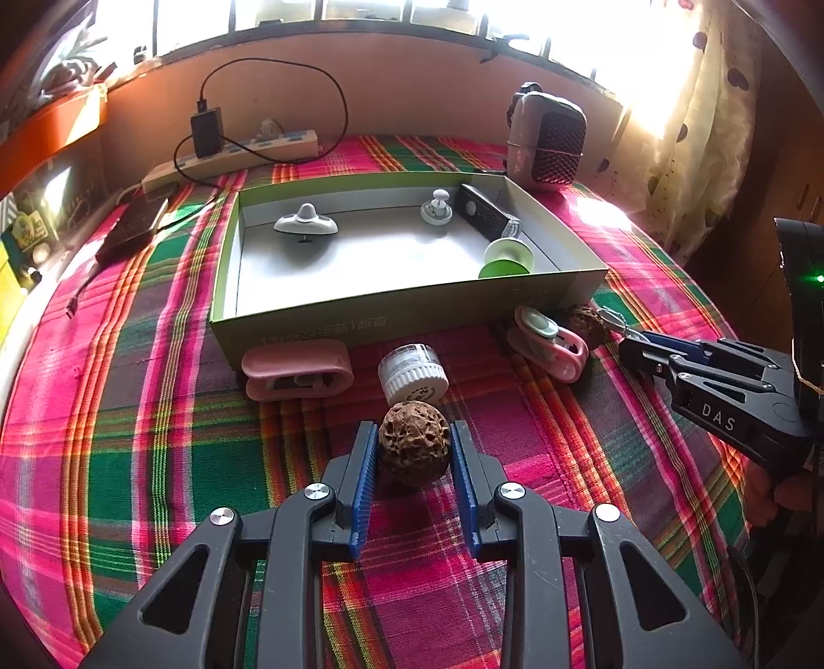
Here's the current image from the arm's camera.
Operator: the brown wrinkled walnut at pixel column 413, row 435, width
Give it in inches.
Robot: 0.9 in
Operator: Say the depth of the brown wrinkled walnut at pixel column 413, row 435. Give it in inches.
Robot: 4.1 in
